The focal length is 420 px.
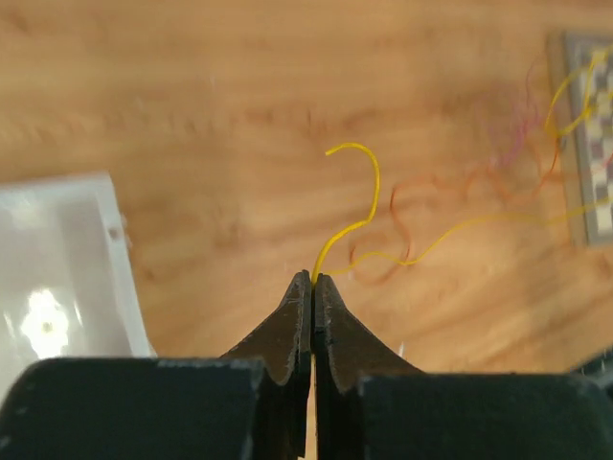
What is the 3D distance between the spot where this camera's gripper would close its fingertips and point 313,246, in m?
0.247

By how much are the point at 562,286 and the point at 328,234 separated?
361 millimetres

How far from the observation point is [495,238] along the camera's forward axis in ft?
1.633

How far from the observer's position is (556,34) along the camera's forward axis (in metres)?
0.550

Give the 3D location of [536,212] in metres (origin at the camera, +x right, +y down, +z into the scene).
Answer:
(0.301, -0.023, 0.531)

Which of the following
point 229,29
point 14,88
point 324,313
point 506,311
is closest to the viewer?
point 324,313

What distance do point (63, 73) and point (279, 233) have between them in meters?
0.211

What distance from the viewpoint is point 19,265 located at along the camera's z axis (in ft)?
0.976

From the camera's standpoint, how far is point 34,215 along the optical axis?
30.2 centimetres

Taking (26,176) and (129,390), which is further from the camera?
(26,176)

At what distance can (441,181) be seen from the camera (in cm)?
46.6

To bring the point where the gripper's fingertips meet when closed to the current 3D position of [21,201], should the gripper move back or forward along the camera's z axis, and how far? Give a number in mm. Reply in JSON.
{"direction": "forward", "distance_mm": 87}

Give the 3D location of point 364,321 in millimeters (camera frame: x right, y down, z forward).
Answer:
(59, 92, 415)

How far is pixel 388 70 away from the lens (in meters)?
0.442

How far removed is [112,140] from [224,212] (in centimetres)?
10.4

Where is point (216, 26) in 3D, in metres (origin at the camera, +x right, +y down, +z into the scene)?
(-0.079, -0.180, 0.368)

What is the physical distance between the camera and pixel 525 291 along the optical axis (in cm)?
51.5

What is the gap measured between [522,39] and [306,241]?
410 mm

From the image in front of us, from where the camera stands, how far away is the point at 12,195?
0.233 metres

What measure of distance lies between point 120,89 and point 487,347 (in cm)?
46.6

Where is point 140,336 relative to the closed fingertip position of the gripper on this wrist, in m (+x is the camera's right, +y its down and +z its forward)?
(-0.105, 0.047, 0.108)

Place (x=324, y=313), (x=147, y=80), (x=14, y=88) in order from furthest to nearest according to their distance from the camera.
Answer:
1. (x=147, y=80)
2. (x=14, y=88)
3. (x=324, y=313)

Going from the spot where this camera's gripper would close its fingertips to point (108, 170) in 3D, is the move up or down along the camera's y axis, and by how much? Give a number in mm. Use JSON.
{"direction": "up", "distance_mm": 66}

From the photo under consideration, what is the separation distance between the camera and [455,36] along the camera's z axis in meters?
0.486

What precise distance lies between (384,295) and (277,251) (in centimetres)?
12.7

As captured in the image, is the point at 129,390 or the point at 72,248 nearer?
the point at 129,390

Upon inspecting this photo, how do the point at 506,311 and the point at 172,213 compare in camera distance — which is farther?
the point at 506,311
